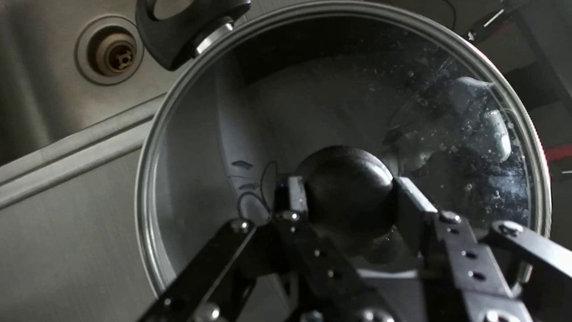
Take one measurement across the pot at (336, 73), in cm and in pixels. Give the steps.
Real span: about 24.2 cm
Opposite edges: (143, 147), (514, 92)
Apparent span = sqrt((514 - 143)^2 + (147 - 92)^2) = 375 px
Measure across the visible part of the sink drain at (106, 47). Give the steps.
Real span: about 11.3 cm
Opposite edges: (96, 21), (120, 81)
Apparent span = sqrt((120 - 96)^2 + (81 - 21)^2) = 65 px
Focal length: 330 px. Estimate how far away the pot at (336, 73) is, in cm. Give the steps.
Depth = focal length * real span / apparent span = 330 * 24.2 / 375 = 21.3 cm
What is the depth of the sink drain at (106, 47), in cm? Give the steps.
Depth = focal length * real span / apparent span = 330 * 11.3 / 65 = 57.4 cm
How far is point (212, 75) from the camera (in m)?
0.23
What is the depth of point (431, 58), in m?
0.22
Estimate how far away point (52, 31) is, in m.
0.55
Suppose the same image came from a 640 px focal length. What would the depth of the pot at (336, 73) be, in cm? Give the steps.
Depth = focal length * real span / apparent span = 640 * 24.2 / 375 = 41.3 cm
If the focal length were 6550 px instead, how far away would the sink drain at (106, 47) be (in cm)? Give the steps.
Depth = focal length * real span / apparent span = 6550 * 11.3 / 65 = 1138.7 cm
